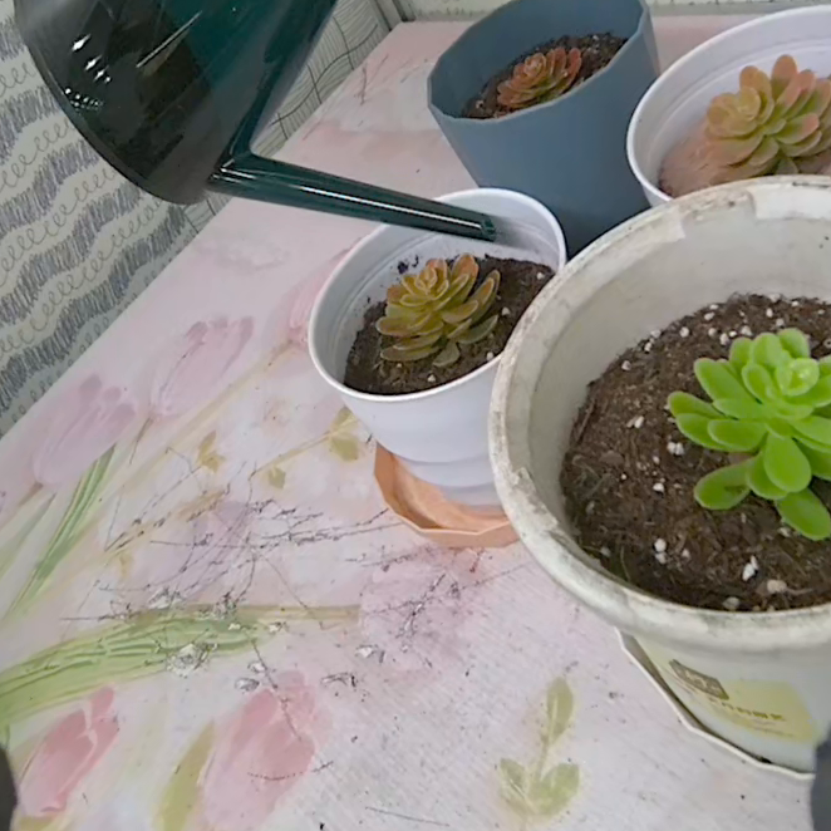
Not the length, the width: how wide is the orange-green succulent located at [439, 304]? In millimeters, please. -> Approximately 55 millimeters.
